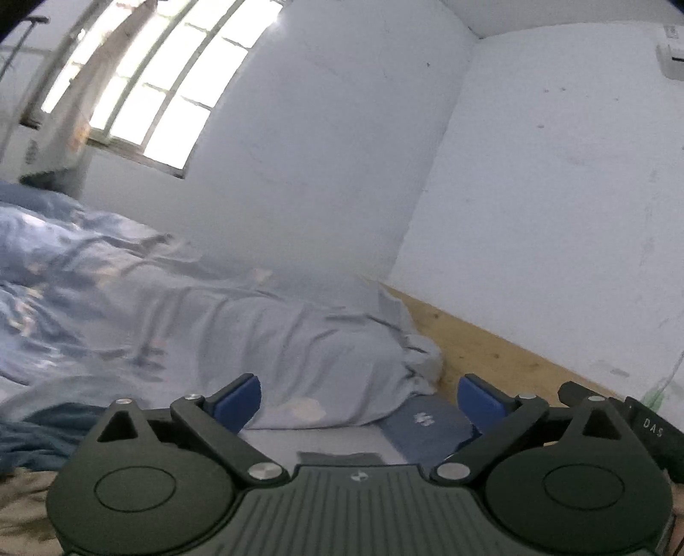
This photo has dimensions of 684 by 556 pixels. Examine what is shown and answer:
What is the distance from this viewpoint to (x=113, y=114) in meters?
0.858

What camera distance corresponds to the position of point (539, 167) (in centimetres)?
110.1

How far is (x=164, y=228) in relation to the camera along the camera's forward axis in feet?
3.547

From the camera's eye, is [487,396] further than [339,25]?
No

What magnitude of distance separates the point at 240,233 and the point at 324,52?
0.955 metres

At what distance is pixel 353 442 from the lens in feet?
2.612

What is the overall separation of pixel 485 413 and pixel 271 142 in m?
1.379

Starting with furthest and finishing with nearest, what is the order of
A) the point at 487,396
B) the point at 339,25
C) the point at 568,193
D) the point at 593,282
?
the point at 339,25, the point at 568,193, the point at 593,282, the point at 487,396

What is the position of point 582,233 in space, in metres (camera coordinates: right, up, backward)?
(0.799, 0.234, -0.911)

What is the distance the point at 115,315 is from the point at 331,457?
2.099 ft

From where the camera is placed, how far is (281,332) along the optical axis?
943 millimetres

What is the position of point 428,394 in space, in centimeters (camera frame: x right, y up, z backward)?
(23.8, -31.6, -102.0)

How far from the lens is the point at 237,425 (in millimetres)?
110

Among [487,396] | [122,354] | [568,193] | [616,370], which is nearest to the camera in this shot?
[487,396]

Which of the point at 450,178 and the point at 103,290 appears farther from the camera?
the point at 450,178

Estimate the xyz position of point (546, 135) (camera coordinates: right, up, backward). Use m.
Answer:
(0.828, 0.722, -1.085)

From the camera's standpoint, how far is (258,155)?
3.951ft

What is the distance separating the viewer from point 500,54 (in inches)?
53.67

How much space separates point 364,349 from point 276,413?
37.8 centimetres

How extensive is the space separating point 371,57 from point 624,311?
1.579 meters

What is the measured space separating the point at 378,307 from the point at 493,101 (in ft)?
4.205

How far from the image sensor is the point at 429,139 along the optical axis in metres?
1.606

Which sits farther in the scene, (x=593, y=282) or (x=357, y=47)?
(x=357, y=47)
